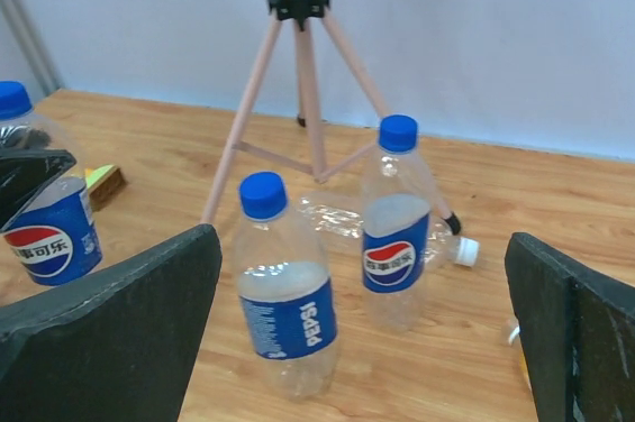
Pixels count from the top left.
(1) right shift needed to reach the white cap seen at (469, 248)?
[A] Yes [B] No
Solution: [A]
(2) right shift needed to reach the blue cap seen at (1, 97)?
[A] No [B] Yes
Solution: [A]
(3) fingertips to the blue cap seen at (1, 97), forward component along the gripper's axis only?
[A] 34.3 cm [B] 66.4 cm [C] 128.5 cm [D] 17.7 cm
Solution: [D]
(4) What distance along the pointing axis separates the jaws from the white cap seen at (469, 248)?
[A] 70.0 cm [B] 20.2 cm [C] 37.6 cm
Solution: [B]
